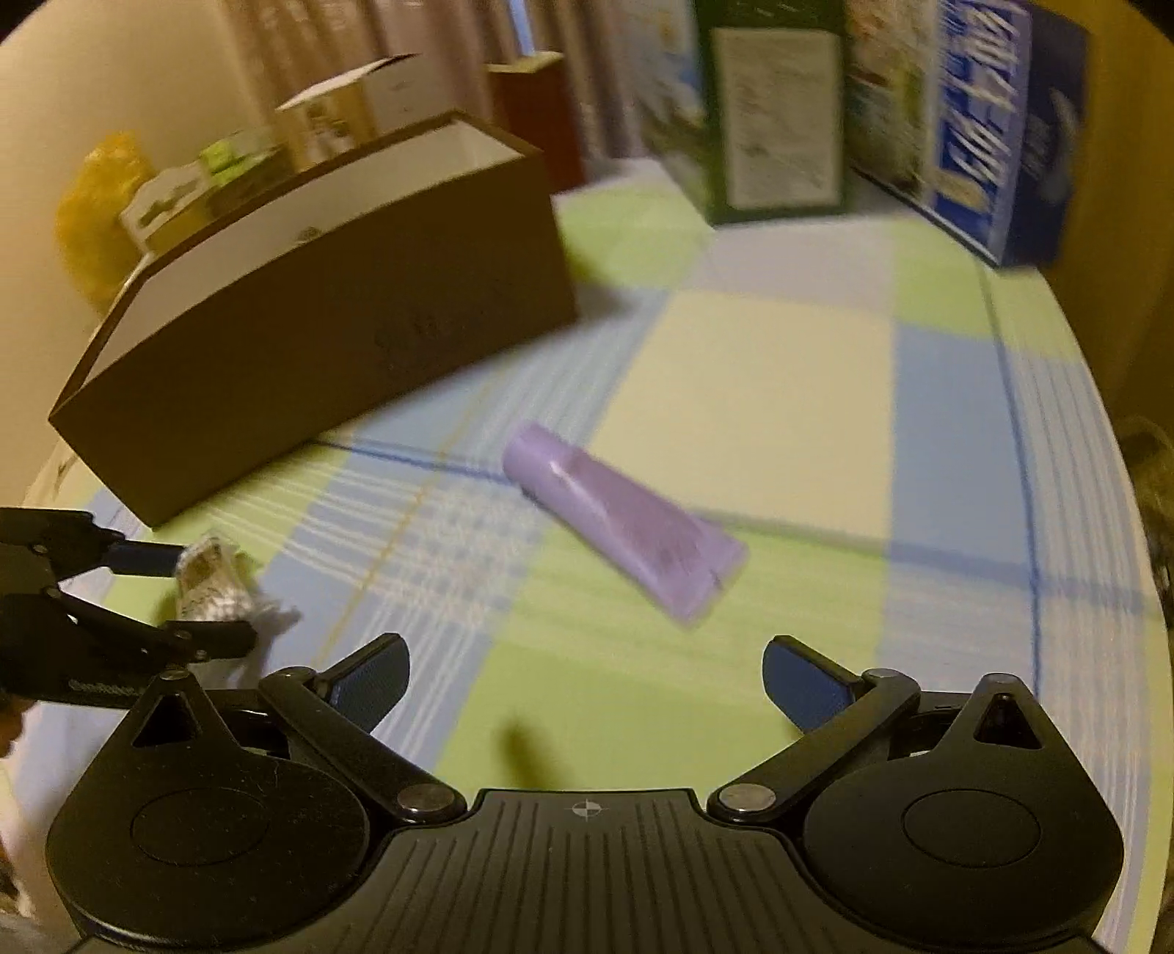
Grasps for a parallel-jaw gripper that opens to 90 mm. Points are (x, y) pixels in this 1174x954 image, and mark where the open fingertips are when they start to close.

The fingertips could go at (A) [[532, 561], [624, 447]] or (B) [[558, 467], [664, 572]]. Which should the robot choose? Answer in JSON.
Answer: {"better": "A", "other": "finger_hits_object"}

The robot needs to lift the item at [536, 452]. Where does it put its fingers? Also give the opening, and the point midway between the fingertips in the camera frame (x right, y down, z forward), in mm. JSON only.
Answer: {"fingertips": [[545, 562], [629, 454]], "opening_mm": 66, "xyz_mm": [2, -1, 243]}

